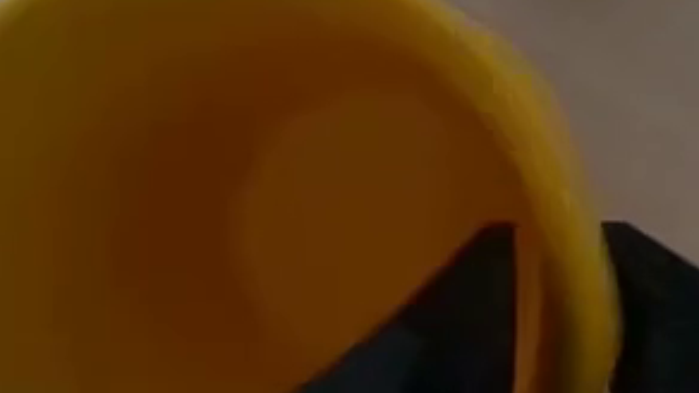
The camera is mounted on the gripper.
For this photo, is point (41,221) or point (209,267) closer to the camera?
point (41,221)
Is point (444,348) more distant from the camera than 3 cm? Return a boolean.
true
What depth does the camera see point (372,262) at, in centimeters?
15 cm
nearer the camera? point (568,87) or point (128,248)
point (128,248)
